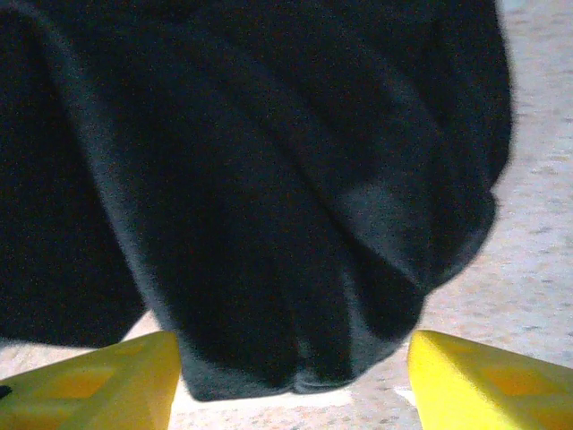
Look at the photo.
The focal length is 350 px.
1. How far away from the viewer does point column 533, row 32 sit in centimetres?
Approximately 15.8 centimeters
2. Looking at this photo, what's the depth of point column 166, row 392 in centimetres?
Approximately 8.6 centimeters
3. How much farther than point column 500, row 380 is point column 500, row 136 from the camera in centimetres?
Approximately 8.7 centimeters
